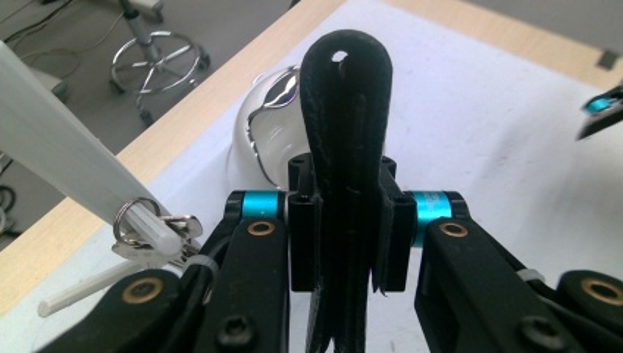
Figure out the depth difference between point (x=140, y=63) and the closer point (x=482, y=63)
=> 80.1 centimeters
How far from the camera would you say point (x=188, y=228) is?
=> 13.5 centimeters
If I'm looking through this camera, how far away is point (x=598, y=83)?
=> 43.8 centimeters
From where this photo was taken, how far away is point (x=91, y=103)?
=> 124.6 centimeters
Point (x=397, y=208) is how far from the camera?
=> 8.1 centimeters
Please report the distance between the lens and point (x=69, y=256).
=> 30.4 centimeters
